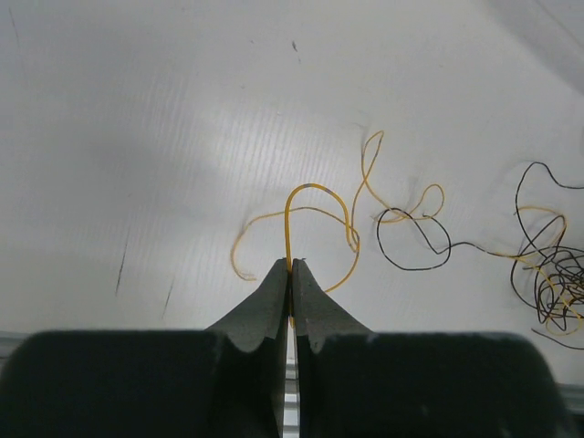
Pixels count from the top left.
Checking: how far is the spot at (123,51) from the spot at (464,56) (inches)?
around 11.0in
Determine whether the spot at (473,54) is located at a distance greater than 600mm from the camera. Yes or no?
no
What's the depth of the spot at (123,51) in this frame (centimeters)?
around 24.3cm
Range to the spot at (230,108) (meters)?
around 0.272m
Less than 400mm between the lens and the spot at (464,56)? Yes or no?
yes
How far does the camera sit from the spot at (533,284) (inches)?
around 16.8in
